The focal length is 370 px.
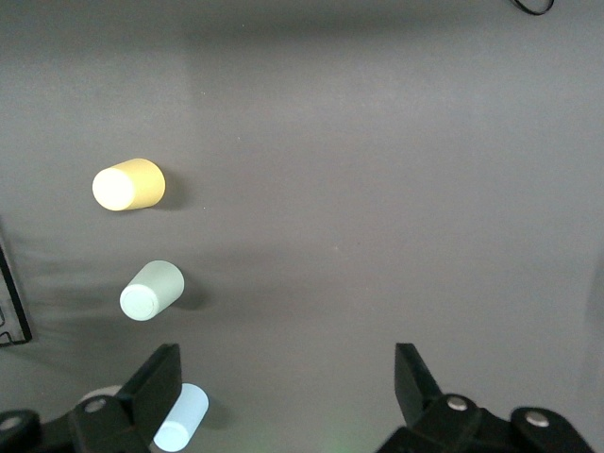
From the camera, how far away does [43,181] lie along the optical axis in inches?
22.16

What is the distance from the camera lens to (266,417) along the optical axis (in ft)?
2.165

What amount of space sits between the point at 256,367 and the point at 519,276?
471mm

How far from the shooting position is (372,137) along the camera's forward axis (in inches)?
21.59

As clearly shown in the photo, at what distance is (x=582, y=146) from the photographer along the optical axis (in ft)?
1.810

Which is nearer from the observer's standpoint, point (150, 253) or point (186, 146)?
point (186, 146)

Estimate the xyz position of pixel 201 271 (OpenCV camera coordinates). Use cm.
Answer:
(-16.8, 7.1, 59.7)

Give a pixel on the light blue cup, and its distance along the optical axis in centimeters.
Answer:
[181,417], 57.5 centimeters

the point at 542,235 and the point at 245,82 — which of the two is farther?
the point at 542,235

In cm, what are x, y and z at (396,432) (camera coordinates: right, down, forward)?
(2.2, 4.8, 8.5)

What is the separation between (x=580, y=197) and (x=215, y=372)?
667 millimetres

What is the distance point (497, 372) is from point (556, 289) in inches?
6.91

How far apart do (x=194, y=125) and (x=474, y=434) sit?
0.537 metres

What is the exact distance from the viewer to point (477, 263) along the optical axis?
23.37 inches

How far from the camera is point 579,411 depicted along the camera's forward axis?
0.657 meters

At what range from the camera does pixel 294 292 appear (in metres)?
0.605

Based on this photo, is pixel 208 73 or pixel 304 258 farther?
pixel 304 258

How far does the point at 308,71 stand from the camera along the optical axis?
0.527m
